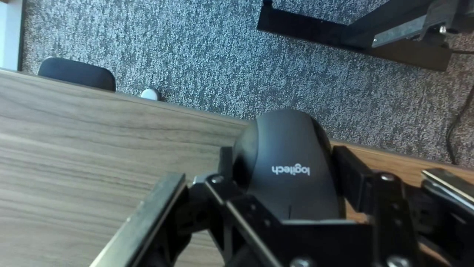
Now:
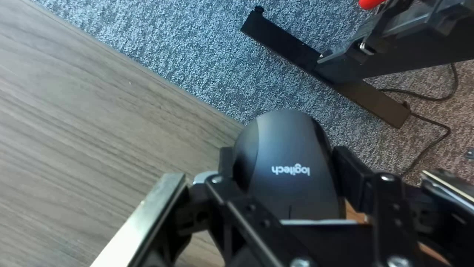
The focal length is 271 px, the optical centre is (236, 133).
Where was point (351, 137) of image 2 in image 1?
[396, 94]
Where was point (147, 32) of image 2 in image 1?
[168, 61]
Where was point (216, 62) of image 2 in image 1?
[241, 66]
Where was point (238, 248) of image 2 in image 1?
on the gripper
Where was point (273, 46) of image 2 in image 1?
[290, 32]
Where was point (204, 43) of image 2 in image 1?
[224, 52]
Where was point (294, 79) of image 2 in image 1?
[321, 56]
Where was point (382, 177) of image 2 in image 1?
on the gripper
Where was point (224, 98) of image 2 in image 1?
[259, 97]
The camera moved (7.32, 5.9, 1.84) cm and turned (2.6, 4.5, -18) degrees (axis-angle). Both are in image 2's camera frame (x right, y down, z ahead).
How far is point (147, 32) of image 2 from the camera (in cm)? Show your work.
Match in image 1: (168, 61)
Lens distortion: small
Corrected for the turn = (168, 61) rotated by (-2.6, -4.5, 18) degrees = (170, 52)
Disparity in x = 170 - 147 = 23 px
Pixels from centre = 170 - 236 = -66 px
Depth = (focal length * move right - pixels from centre * move ahead) / disparity = (271 * 7.32 - (-66) * 1.84) / 23 = (1983.72 - (-121.44)) / 23 = 2105.16 / 23 = 91.5 cm
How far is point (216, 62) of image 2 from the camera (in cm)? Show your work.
Match in image 1: (241, 66)
Lens distortion: small
Corrected for the turn = (241, 66) rotated by (-2.6, -4.5, 18) degrees = (238, 80)
Disparity in x = 238 - 216 = 22 px
Pixels from centre = 238 - 236 = 2 px
Depth = (focal length * move right - pixels from centre * move ahead) / disparity = (271 * 7.32 - 2 * 1.84) / 22 = (1983.72 - 3.68) / 22 = 1980.04 / 22 = 90.0 cm
